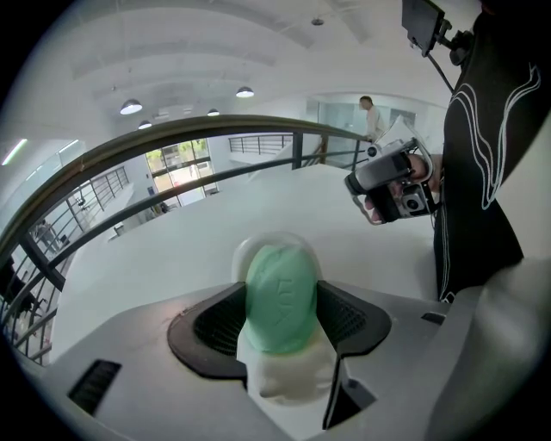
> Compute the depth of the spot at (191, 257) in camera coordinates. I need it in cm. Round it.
21 cm.
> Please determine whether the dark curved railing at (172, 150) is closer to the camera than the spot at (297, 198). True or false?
False.
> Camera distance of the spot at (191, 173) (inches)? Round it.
252 in.
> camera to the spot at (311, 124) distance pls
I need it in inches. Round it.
28 in.
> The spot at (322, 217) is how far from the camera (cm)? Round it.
32 cm.
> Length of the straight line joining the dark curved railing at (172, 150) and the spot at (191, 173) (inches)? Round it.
66 in.
